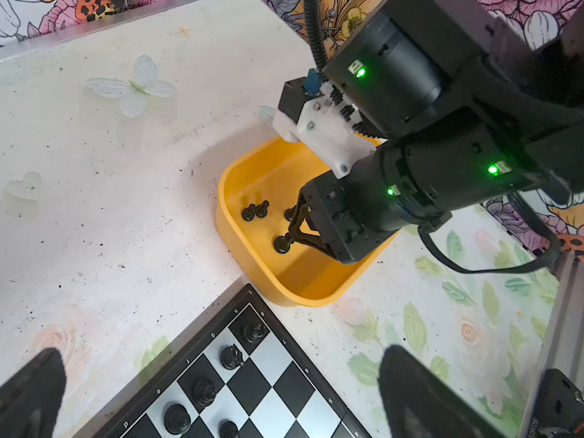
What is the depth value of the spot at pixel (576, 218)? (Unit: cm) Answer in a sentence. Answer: It's roughly 60.7 cm from the lens.
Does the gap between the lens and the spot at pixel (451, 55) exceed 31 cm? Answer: no
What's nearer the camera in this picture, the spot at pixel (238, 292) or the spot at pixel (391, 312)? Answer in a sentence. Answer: The spot at pixel (238, 292) is closest.
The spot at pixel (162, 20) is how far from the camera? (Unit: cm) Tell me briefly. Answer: 47.5 cm.
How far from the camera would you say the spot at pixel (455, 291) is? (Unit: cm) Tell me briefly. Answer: Close to 49.5 cm.
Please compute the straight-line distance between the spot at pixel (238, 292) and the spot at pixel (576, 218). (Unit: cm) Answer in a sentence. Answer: That's roughly 55.4 cm.
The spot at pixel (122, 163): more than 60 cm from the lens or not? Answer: no
